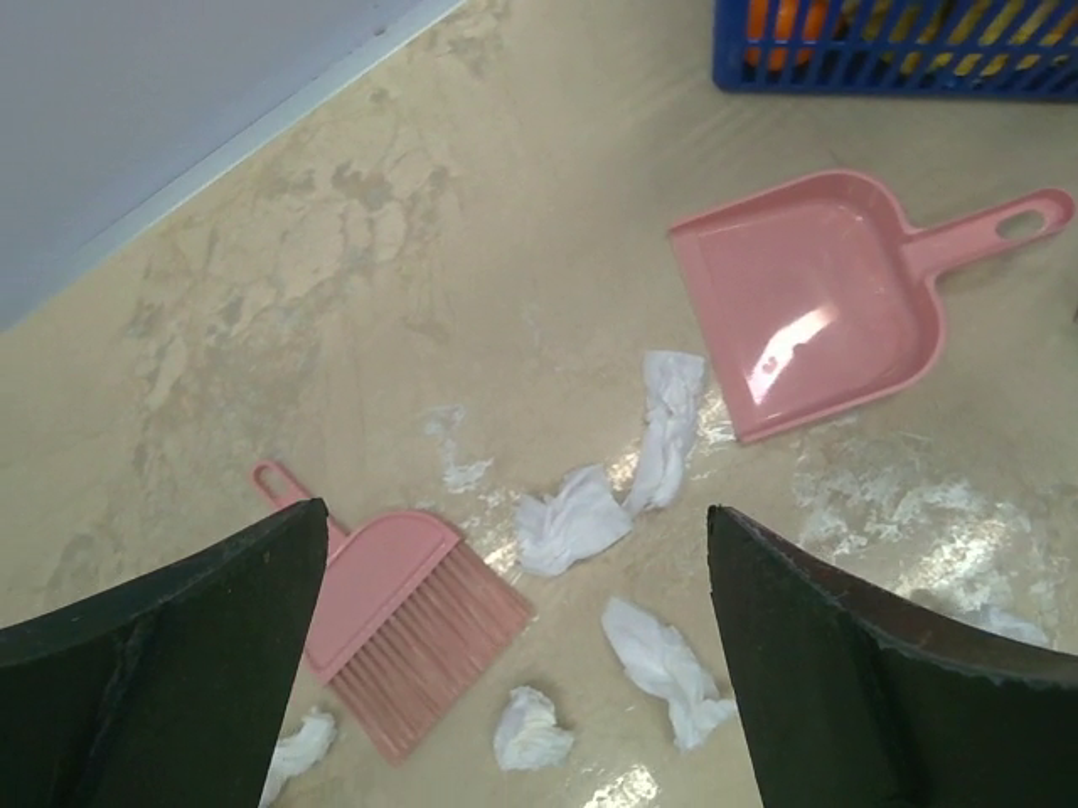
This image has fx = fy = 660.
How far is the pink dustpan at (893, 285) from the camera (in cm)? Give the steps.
True span ≈ 12.3 cm
Endpoints: (856, 173), (923, 372)
Apparent span = sqrt((923 - 856)^2 + (372 - 173)^2) = 210 px
Depth = focal length * true span / apparent span = 660 * 12.3 / 210 = 38.7 cm
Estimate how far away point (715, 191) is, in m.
0.421
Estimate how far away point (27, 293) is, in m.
0.472
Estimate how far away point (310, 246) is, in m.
0.449
